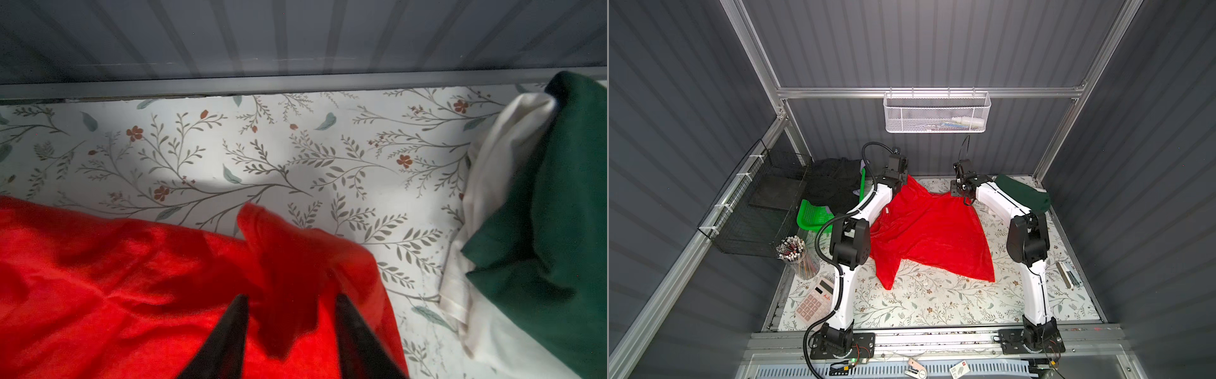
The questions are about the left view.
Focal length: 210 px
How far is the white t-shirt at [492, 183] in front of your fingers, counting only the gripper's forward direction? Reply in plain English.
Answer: Measured along the approach axis, the fingertips are short of the white t-shirt at [492, 183] by 10.2 cm.
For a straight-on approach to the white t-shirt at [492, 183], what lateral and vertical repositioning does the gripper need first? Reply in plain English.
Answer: Pointing the fingers straight at the white t-shirt at [492, 183] calls for a shift of 17.6 cm right and 0.5 cm up.
